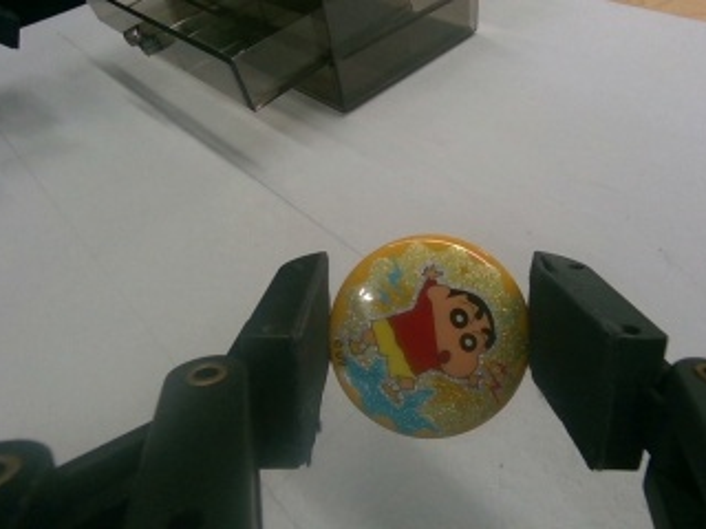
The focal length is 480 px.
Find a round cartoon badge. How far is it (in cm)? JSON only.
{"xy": [429, 318], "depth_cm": 8.8}
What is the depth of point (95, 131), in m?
0.331
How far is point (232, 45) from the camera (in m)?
0.345
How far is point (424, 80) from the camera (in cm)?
31.7
